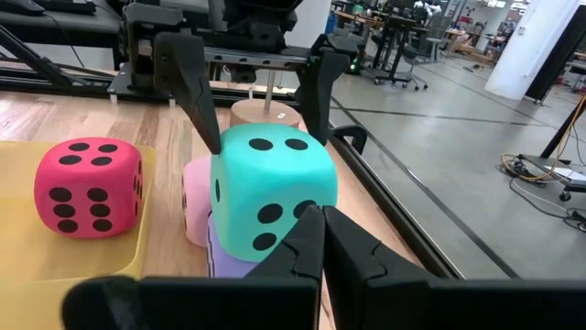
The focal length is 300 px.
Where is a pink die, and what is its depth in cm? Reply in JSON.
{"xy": [88, 179], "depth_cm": 26.8}
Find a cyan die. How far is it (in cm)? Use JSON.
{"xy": [273, 168], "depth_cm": 18.7}
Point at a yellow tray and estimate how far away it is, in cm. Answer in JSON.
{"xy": [48, 260], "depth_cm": 27.5}
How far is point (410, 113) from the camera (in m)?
3.635
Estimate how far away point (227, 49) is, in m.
0.228
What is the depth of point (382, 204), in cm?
44.8
